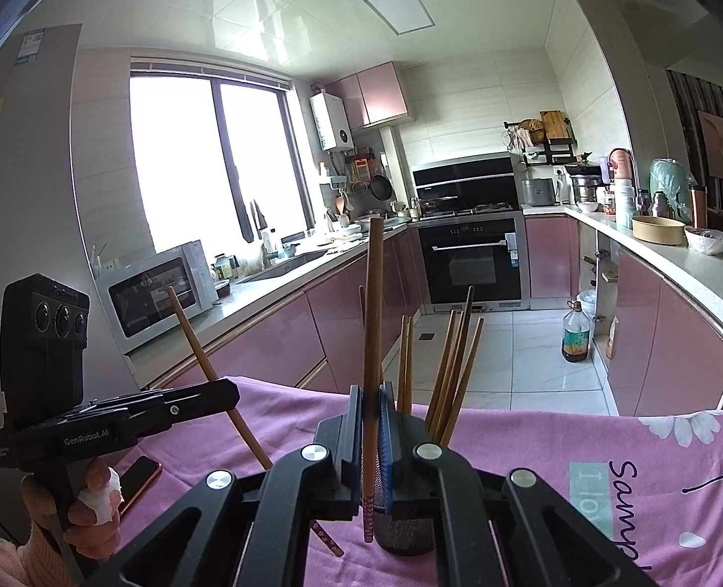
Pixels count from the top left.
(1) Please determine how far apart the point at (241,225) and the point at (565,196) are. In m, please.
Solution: Just about 2.274 m.
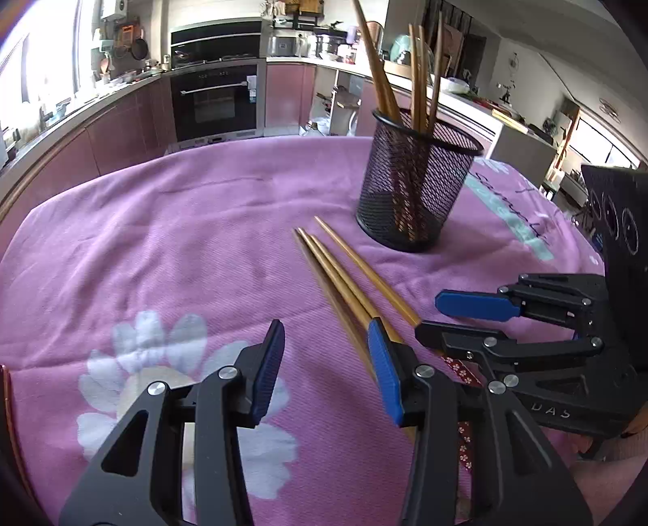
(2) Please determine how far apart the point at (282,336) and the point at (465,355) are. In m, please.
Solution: Just about 0.091 m.
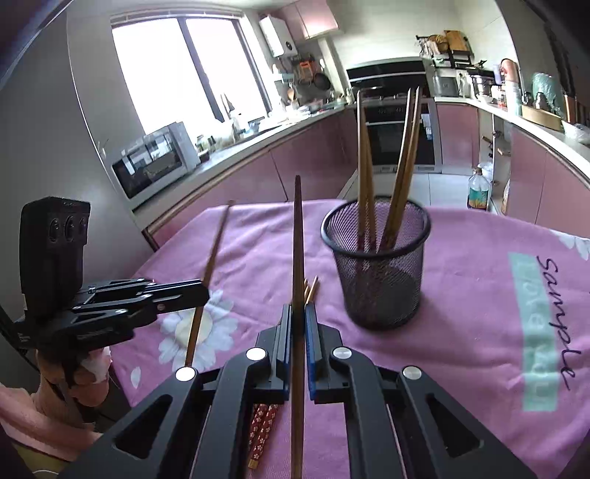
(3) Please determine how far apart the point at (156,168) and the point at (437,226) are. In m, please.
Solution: Just about 0.927 m.
